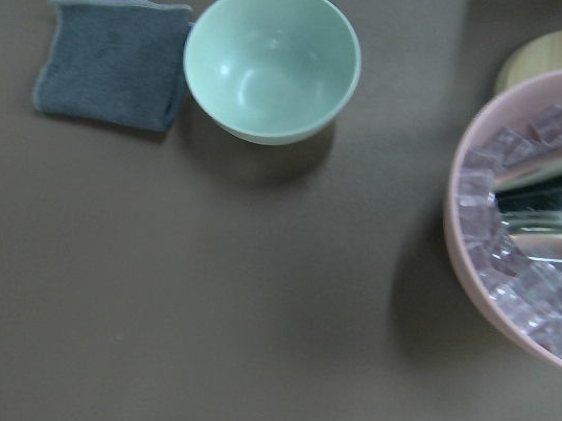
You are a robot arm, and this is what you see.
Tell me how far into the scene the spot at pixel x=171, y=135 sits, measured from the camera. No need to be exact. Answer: approximately 0.41 m
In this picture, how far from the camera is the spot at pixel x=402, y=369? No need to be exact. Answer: approximately 0.35 m
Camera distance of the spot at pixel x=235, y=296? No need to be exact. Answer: approximately 0.37 m
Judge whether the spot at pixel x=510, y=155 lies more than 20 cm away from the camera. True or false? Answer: true
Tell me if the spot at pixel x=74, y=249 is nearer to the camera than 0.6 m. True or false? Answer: true
